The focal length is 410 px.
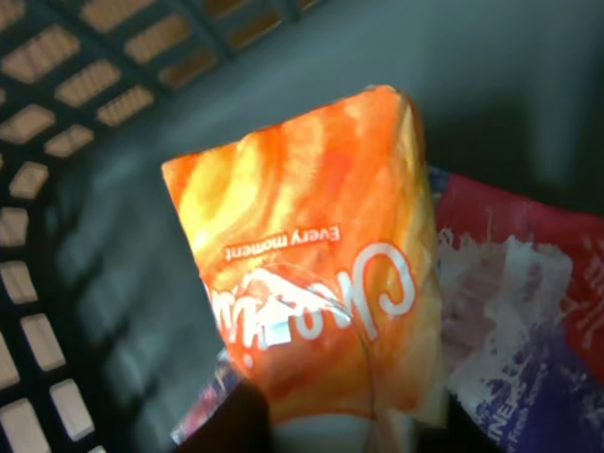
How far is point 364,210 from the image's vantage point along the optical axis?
0.070 meters

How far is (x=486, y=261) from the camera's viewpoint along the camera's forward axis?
127 millimetres

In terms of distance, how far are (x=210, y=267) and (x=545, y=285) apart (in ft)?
0.337

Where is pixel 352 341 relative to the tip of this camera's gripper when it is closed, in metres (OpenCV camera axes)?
(0.001, -0.015, -0.028)

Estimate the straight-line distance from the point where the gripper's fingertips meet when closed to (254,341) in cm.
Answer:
3.1

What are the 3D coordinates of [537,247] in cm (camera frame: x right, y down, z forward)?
(7.6, 0.7, 12.5)

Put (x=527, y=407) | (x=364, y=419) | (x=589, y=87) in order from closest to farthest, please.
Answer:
(x=364, y=419) → (x=527, y=407) → (x=589, y=87)

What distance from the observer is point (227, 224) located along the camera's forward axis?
78 millimetres

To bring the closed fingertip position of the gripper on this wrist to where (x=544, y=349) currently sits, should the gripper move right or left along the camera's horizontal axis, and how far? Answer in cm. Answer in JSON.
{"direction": "right", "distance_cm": 6.5}

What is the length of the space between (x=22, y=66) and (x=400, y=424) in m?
0.180

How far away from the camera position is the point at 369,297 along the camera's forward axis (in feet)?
0.221

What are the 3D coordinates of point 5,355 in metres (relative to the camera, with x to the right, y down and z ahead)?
(-0.131, 0.057, 0.192)

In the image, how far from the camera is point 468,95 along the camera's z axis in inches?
7.34

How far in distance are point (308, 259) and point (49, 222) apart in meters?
0.209

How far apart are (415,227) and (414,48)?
0.156m

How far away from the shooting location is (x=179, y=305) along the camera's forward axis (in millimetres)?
222

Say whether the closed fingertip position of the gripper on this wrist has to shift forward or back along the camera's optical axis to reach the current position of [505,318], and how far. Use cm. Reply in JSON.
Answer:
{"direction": "forward", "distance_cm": 2.4}

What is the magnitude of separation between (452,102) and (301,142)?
0.140 metres

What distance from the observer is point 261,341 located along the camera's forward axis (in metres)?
0.072

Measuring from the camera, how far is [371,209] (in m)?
0.069

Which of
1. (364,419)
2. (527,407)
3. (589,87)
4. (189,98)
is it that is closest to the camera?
(364,419)

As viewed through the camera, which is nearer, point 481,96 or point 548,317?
point 548,317

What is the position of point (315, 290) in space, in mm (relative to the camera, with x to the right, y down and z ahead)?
(2, 11, 70)

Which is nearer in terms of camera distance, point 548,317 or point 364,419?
point 364,419

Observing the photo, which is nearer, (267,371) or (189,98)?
(267,371)

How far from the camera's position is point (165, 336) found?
223mm
